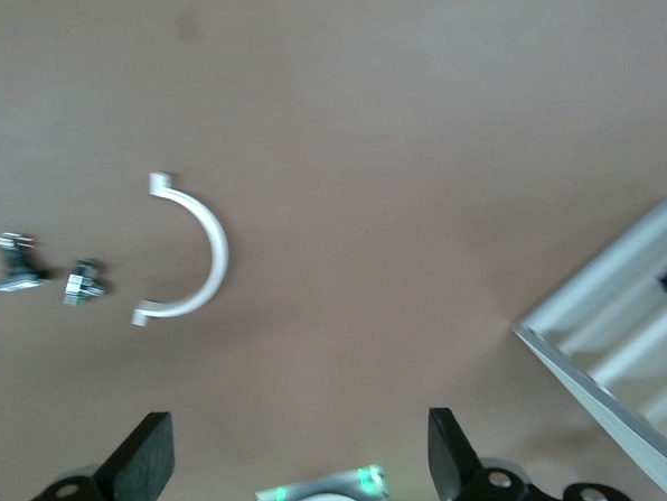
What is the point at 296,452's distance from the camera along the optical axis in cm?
63.6

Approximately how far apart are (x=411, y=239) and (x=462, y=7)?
0.905 feet

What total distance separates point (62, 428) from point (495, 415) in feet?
2.046

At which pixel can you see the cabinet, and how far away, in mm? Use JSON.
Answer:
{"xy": [618, 353], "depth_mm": 483}

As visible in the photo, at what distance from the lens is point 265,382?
0.601m

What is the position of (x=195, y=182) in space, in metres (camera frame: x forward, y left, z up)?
(0.522, 0.167, 0.082)

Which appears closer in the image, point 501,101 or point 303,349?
point 501,101

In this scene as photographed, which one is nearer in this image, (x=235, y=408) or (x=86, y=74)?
(x=86, y=74)

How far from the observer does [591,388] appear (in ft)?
1.494

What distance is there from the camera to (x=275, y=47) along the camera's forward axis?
0.490 m

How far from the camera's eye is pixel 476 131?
53.5 cm

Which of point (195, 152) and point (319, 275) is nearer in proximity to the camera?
point (195, 152)

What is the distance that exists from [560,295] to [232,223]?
1.473ft

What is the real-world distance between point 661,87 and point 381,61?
355 mm

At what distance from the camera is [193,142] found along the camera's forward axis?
50.9cm

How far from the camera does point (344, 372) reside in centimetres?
60.7

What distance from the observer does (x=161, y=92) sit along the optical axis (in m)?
0.492

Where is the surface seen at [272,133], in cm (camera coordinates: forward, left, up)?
(51.5, 7.2, 13.8)
